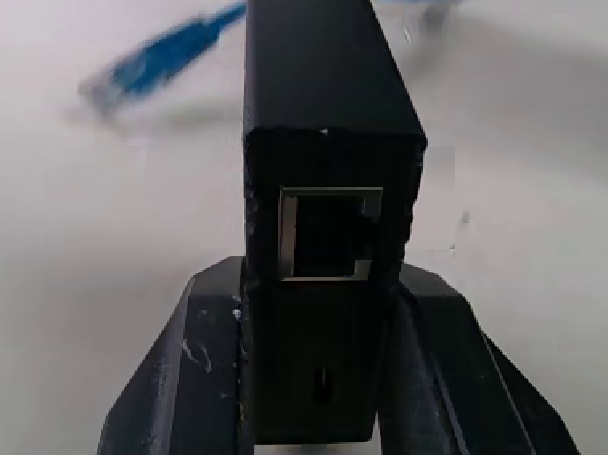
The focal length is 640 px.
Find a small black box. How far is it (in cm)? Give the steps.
Location: (333, 135)
Opposite edges: (246, 213), (410, 213)
Apparent size = 410 - 246 = 164 px
Physical size: about 2.0 cm
Distance = focal length * physical size / apparent size = 640 * 2.0 / 164 = 7.8 cm
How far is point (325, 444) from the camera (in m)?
0.093
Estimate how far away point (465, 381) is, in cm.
6.7
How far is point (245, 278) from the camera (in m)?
0.082
